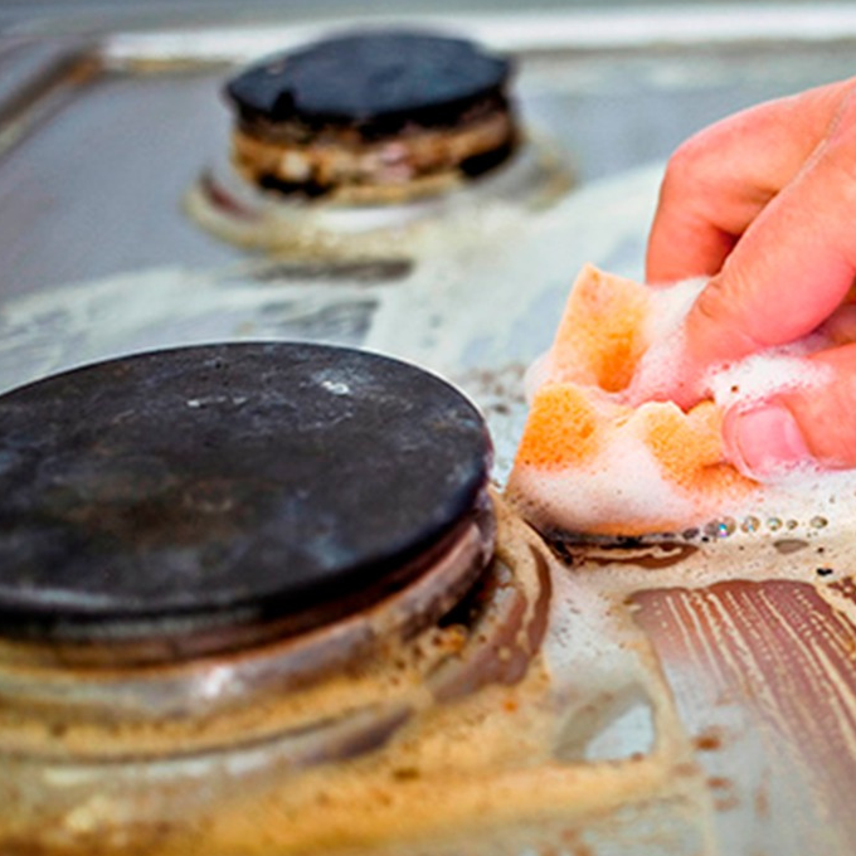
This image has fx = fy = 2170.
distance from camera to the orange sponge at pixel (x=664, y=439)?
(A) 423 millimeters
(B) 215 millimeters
A
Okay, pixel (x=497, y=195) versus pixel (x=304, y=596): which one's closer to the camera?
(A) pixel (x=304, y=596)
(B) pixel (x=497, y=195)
A
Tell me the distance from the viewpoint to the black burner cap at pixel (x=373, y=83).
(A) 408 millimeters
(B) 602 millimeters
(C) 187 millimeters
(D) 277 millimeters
B
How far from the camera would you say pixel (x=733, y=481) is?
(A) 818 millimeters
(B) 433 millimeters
B
